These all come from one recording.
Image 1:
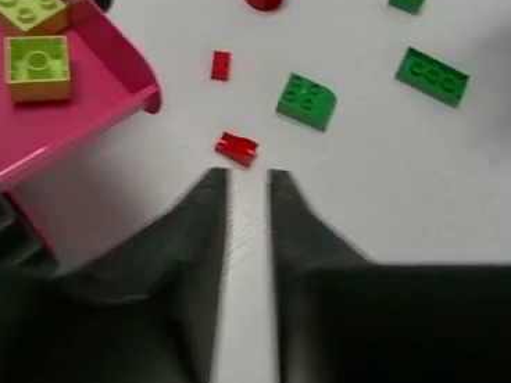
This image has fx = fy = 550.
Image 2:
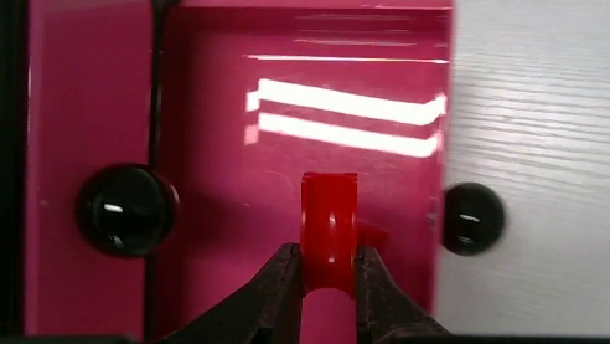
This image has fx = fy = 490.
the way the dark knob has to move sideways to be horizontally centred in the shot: right.
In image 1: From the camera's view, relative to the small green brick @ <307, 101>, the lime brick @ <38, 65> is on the left.
